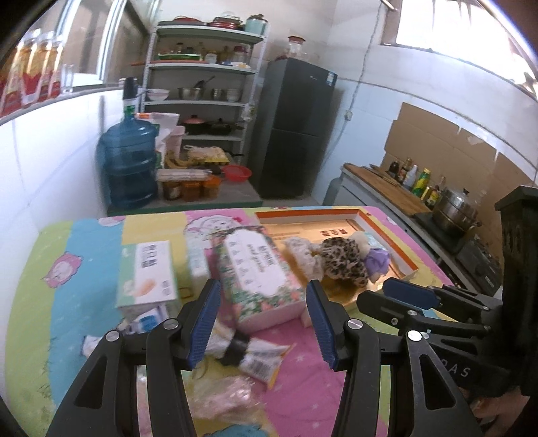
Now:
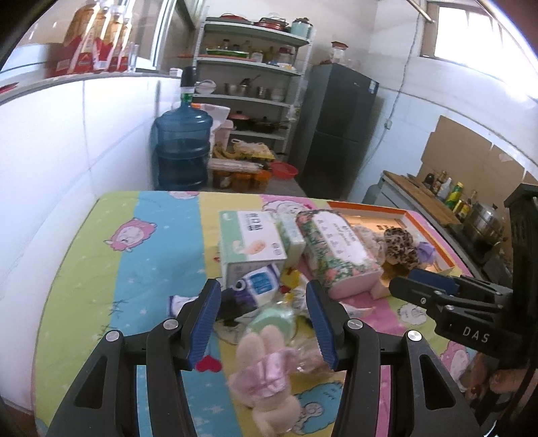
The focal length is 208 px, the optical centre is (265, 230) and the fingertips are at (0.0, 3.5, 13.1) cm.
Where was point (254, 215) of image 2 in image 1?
[152, 248]
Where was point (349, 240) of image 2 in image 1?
[264, 264]
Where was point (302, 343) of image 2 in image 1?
[205, 385]
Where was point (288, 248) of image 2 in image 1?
[189, 281]
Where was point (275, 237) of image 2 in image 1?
[167, 273]
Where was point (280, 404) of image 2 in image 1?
out of view
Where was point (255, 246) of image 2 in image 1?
[144, 287]
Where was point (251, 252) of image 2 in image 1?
[139, 294]
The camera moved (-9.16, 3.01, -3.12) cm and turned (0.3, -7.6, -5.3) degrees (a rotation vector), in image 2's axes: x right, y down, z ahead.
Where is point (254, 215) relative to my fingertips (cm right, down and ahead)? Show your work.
In image 1: (152, 248)
Lens distortion: too large to triangulate
Estimated depth ≈ 26.9 cm
Right of the camera = (x − centre x) × depth ÷ focal length = (254 − 265) × 26.9 ÷ 208 = -1.4 cm
Down from the camera = (y − centre y) × depth ÷ focal length = (215 − 230) × 26.9 ÷ 208 = -1.9 cm
From the fingertips = (right, down, depth) − fingertips = (-1.4, -1.9, 26.9) − (0.0, 3.5, 13.1) = (-1.4, -5.4, 13.8) cm
Between the fingers? no
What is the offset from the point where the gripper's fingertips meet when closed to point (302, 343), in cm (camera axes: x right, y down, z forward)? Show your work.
In image 1: (205, 385)
Lens distortion: too large to triangulate
Estimated depth ≈ 19.8 cm
Right of the camera ≈ 4.0 cm
Down from the camera ≈ 12.1 cm
From the fingertips = (right, down, depth) − fingertips = (4.0, 12.1, 19.8) − (0.0, 3.5, 13.1) = (4.0, 8.6, 6.7) cm
Between the fingers? no
